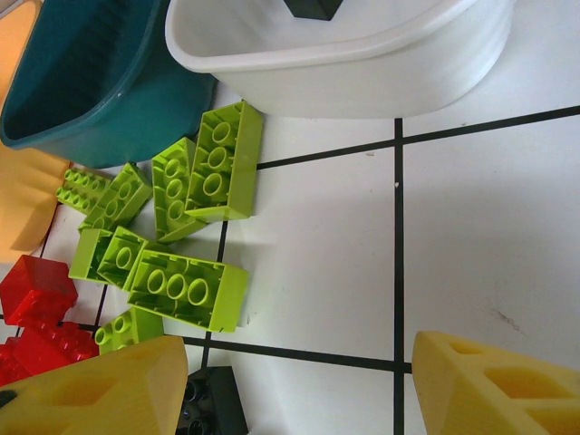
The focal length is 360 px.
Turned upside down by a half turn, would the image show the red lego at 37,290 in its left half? No
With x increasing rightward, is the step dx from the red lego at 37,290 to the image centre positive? Yes
